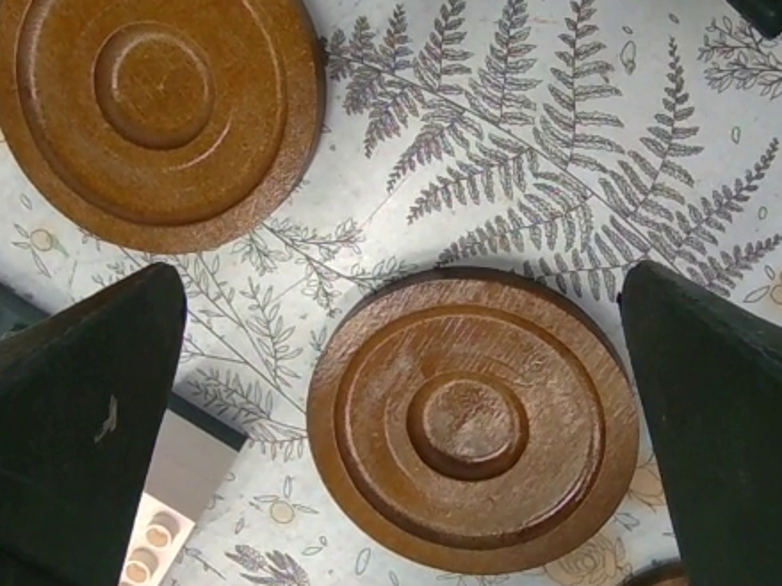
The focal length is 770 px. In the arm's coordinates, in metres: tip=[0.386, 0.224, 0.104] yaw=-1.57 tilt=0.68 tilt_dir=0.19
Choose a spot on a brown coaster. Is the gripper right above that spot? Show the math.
Brown coaster: at (155, 66)
Spot straight below the gripper: (453, 175)
Offset right in the picture ~ -0.094 m
Offset up in the picture ~ 0.034 m
Picture right, in the arm's axes = (cos(yaw), sin(yaw)) = (cos(-1.57), sin(-1.57)) = (0.001, -1.000)
Picture up, in the arm's axes = (-sin(yaw), cos(yaw)) = (1.000, 0.001)
Move = offset right * picture right + offset up * picture up = -0.094 * (0.001, -1.000) + 0.034 * (1.000, 0.001) = (0.034, 0.094) m
Target = tip + move = (0.386, 0.224) + (0.034, 0.094) = (0.420, 0.318) m
Length of the move = sqrt(0.034**2 + 0.094**2) = 0.100 m
Lined up (within 0.02 m)? 0.100 >= 0.02, so no
